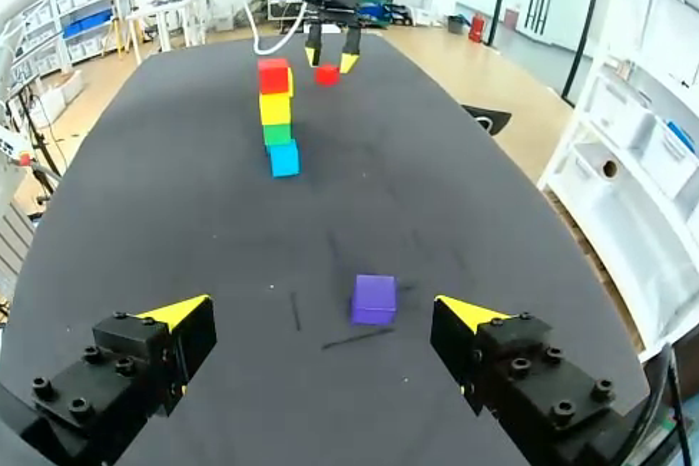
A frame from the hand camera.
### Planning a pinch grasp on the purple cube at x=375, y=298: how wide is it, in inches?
Around 1.3in

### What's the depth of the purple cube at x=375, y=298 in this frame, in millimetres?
Around 209mm

